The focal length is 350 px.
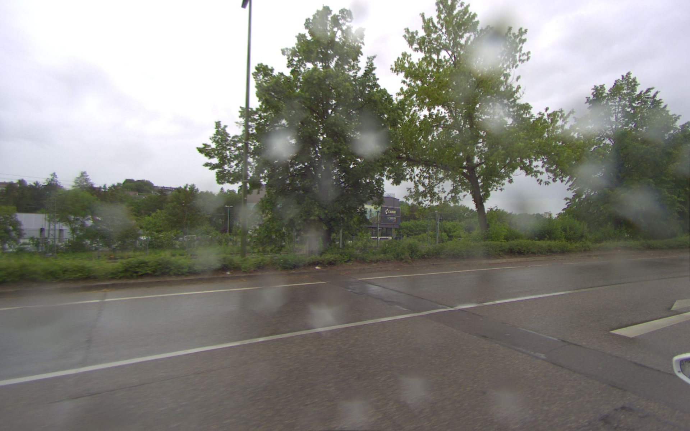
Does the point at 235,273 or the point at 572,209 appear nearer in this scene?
the point at 235,273

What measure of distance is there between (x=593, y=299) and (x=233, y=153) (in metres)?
10.4

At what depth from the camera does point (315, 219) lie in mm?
10816

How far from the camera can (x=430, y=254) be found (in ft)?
41.4

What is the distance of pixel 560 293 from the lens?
710 centimetres

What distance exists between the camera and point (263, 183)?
1175 centimetres

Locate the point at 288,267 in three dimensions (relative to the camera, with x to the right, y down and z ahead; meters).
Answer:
(-1.61, 1.31, 9.72)

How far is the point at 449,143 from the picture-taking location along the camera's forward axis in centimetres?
1520

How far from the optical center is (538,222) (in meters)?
16.9

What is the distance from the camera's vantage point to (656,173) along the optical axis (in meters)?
18.5

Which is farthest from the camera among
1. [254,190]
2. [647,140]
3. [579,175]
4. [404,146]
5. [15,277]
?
[579,175]

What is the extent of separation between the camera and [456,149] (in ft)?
44.7

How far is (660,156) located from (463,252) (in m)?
17.7

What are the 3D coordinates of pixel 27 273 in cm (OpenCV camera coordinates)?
(-616, 102, 681)

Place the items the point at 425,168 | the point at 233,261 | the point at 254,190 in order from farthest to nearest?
the point at 425,168 → the point at 254,190 → the point at 233,261

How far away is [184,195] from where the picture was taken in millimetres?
56957

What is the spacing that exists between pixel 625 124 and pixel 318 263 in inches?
705

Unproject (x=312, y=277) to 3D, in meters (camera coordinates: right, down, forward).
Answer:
(-0.85, 1.37, 8.44)

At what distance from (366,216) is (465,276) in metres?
5.48

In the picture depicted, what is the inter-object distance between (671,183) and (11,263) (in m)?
26.9

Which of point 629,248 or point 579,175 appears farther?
point 579,175

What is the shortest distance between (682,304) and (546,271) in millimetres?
3812

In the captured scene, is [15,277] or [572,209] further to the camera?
[572,209]
